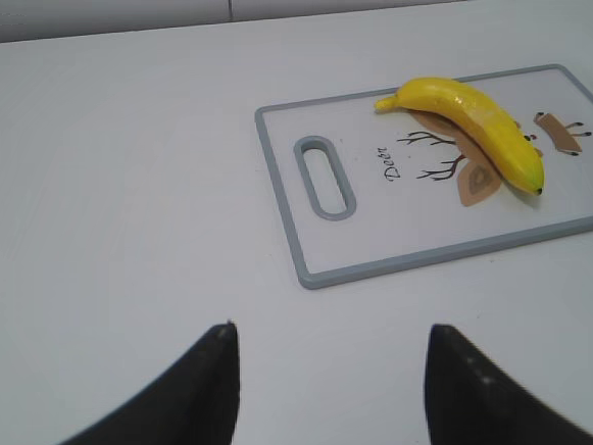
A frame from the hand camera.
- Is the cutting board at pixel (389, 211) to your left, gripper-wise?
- Nope
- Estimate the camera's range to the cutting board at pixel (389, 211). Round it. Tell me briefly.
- Depth: 44 cm.
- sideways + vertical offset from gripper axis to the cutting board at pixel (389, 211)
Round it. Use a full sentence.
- It's 5 cm right and 7 cm down in the gripper's frame.
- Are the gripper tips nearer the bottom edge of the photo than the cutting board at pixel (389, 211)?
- Yep.
